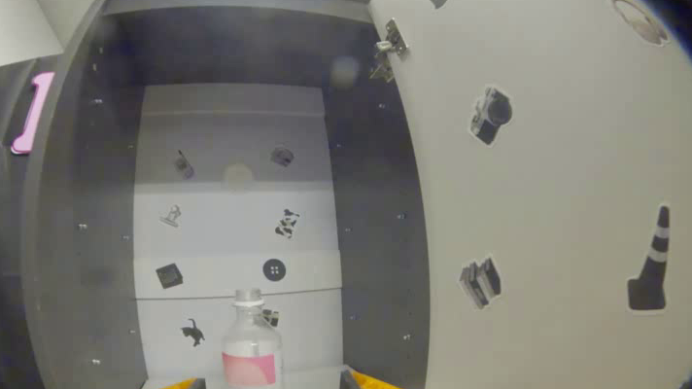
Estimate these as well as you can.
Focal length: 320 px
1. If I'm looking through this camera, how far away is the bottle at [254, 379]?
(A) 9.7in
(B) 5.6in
(A)
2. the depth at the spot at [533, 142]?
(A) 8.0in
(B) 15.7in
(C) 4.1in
(A)
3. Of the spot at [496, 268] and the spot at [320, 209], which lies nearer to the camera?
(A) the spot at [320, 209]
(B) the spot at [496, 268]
(B)
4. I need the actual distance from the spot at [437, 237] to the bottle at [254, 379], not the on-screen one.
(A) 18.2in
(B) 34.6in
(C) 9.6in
(C)
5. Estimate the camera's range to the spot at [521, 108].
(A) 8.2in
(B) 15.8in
(A)
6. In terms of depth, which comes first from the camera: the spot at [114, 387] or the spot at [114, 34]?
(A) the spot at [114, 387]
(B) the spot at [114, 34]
(A)
